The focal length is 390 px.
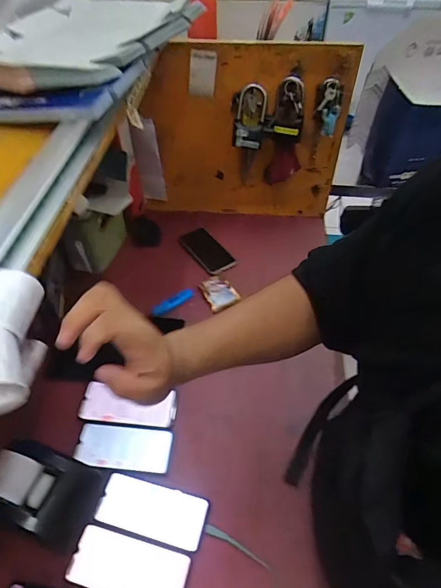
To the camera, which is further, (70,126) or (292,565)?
(292,565)

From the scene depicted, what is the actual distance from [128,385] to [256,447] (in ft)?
1.33

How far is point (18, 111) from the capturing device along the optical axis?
1.626ft

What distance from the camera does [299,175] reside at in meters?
0.98

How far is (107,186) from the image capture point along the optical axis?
84.2 centimetres

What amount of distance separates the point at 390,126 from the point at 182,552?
1060 millimetres

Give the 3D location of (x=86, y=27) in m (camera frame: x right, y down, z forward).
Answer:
(-0.245, -0.488, 0.715)

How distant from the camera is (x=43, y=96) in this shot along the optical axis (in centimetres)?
49.0

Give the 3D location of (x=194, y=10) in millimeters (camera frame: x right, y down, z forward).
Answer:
(-42, -459, 632)

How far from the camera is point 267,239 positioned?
3.767 ft

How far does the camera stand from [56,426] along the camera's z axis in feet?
2.18

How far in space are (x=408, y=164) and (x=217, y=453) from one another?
3.051 ft

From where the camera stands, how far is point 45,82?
48.1 centimetres

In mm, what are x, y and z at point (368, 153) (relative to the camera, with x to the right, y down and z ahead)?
(411, -391, 1082)

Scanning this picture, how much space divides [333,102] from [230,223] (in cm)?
41.5

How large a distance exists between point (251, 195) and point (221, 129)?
0.18 m

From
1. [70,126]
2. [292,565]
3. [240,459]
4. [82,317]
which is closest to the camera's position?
[82,317]

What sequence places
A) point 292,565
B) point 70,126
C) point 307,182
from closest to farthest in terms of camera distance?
1. point 70,126
2. point 292,565
3. point 307,182

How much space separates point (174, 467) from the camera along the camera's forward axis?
63.7 cm

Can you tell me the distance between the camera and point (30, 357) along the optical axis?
2.419ft

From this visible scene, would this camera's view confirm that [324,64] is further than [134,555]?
Yes

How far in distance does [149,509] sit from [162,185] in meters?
0.75
